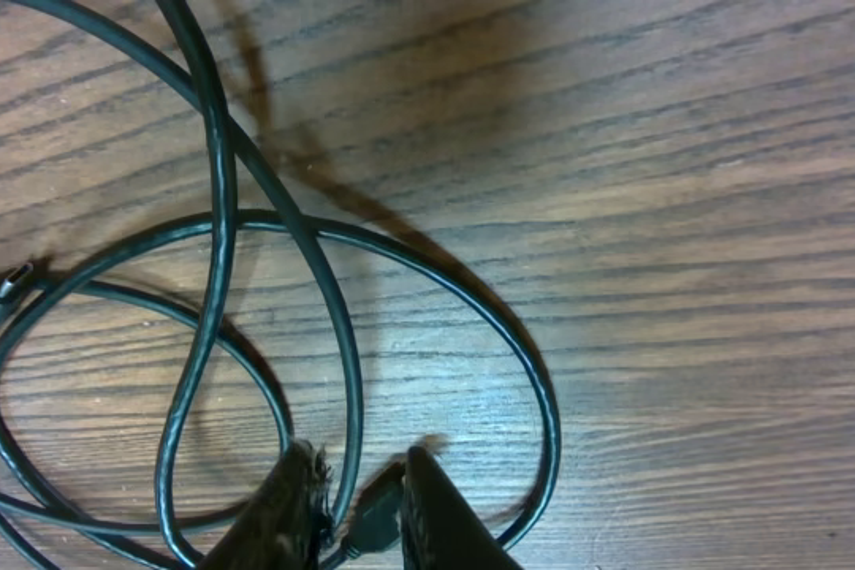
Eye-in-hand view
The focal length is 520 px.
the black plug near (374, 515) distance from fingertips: 7.9 centimetres.
